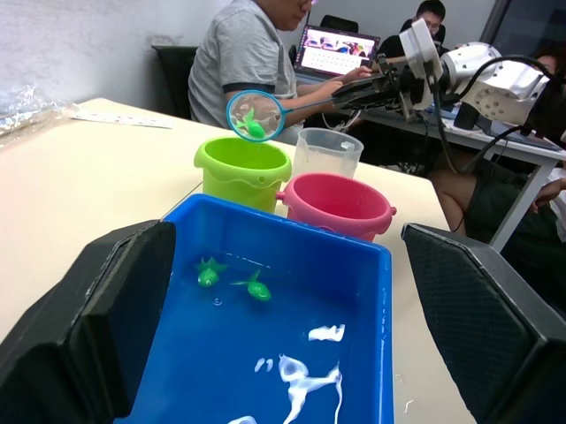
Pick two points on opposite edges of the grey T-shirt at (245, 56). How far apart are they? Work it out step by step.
Actual size: about 27.4 cm
Edges: (188, 83), (281, 41)
Apparent size = sqrt((281 - 188)^2 + (83 - 41)^2) = 102 px
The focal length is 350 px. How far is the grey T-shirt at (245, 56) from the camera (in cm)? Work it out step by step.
Depth = focal length * actual size / apparent size = 350 * 27.4 / 102 = 94.0 cm
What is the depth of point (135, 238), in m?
0.073
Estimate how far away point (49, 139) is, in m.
0.559
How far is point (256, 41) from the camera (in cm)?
87.0
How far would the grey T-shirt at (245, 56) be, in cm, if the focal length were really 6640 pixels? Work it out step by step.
Depth = focal length * actual size / apparent size = 6640 * 27.4 / 102 = 1783.7 cm
